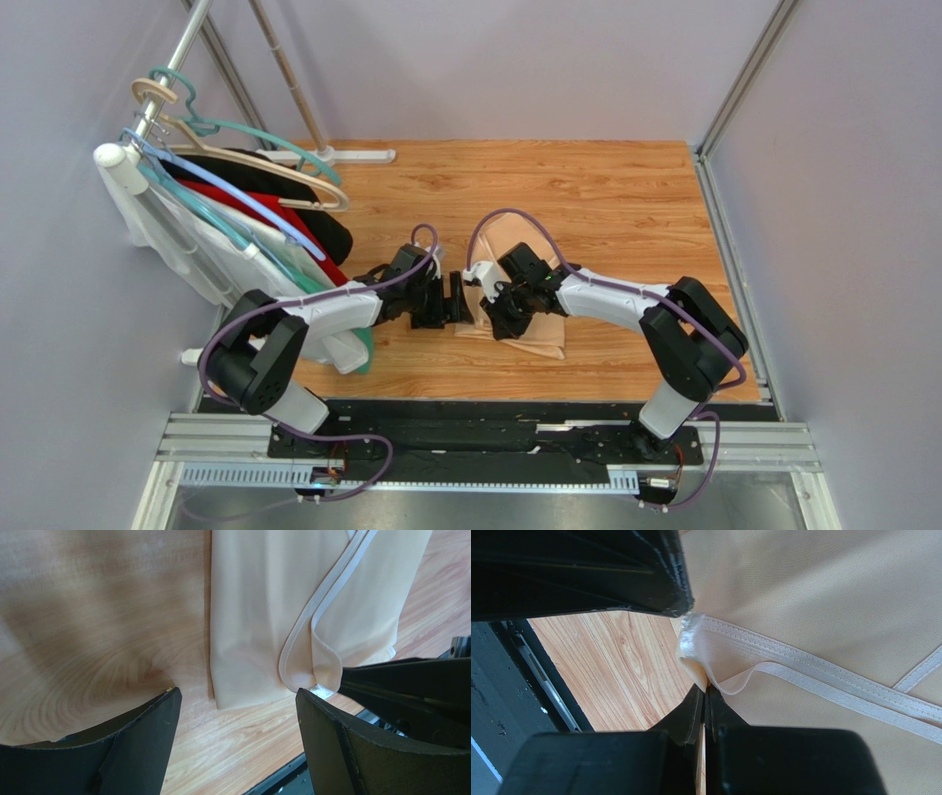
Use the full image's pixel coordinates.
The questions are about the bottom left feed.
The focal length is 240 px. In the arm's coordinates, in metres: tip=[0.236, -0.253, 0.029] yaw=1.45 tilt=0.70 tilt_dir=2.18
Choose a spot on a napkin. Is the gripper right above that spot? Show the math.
Napkin: pixel (260, 613)
Going straight down, the gripper lands at: (219, 679)
Gap right in the picture ≈ 0.031 m
Gap up in the picture ≈ 0.044 m
Picture right, in the arm's axes = (cos(yaw), sin(yaw)) = (cos(1.45), sin(1.45)) = (0.121, 0.993)
Picture up, in the arm's axes = (-sin(yaw), cos(yaw)) = (-0.993, 0.121)
Move = gap right · picture right + gap up · picture up = 0.031 · (0.121, 0.993) + 0.044 · (-0.993, 0.121) = (-0.040, 0.036) m
New position = tip + move = (0.236, -0.253) + (-0.040, 0.036) = (0.196, -0.217) m
Length of the move = √((-0.040)² + 0.036²) = 0.054 m
Lined up (within 0.02 m)? 0.054 ≥ 0.02, so no
